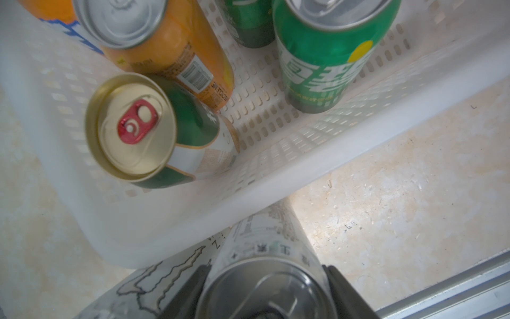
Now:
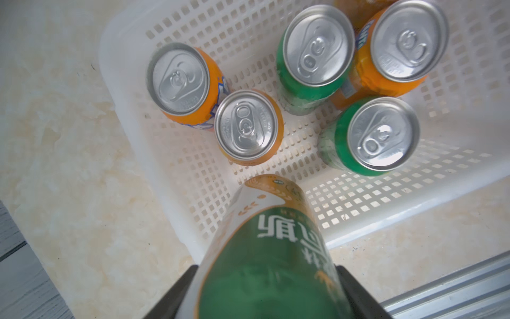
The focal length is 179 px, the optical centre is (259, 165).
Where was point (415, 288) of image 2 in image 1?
[441, 281]
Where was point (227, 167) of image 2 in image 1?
hidden
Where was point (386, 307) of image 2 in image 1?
[397, 311]
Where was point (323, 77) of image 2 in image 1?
out of view
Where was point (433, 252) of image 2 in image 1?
[462, 227]
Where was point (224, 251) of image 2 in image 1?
moved
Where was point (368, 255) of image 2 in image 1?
[367, 236]
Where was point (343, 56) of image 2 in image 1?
out of view
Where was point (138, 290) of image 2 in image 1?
[83, 295]
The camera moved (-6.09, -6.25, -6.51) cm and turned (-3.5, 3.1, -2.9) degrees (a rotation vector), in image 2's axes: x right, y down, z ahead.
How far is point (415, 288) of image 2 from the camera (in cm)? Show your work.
In image 1: (441, 281)
Lens distortion: small, but non-square pixels can throw off triangulation
Depth by eye ≈ 27.5 cm
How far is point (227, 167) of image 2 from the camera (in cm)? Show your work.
In image 1: hidden, so can't triangulate
Depth by eye ≈ 26.6 cm
